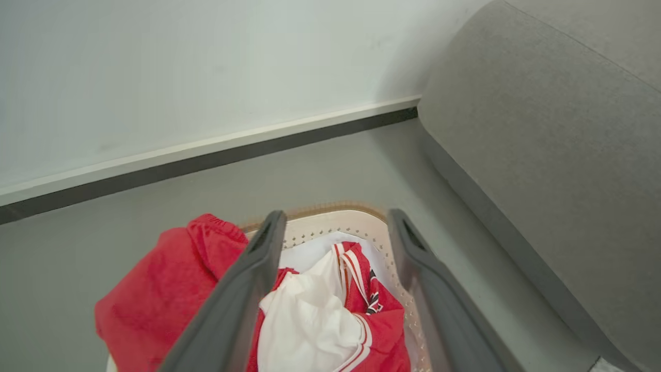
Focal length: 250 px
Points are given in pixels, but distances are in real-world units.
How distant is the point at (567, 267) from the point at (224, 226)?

around 45.0 centimeters

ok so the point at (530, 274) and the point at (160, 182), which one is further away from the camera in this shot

the point at (160, 182)

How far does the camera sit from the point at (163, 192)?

around 47.6 centimeters

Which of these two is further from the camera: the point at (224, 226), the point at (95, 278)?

the point at (95, 278)

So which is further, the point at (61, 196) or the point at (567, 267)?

the point at (61, 196)

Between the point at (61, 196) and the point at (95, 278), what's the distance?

around 16.9 centimeters

